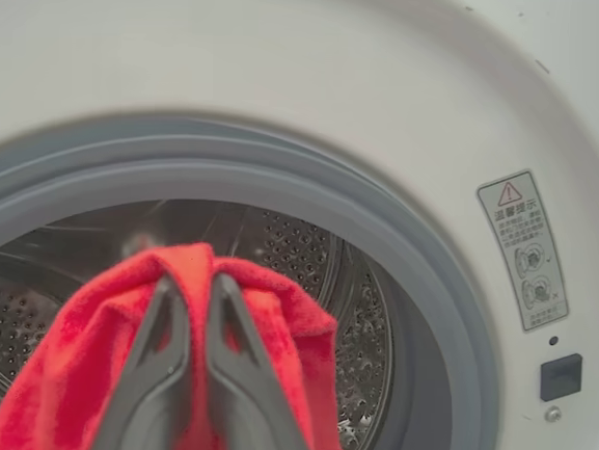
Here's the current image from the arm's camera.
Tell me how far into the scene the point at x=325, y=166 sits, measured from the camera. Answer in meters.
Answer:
0.194 m
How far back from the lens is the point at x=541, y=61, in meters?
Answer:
0.199 m
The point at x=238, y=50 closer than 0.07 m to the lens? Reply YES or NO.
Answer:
NO
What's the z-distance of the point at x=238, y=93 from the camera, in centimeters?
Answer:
17.7 cm
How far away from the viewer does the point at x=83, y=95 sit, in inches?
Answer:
6.3 in
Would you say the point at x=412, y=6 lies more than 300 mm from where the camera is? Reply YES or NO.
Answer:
NO
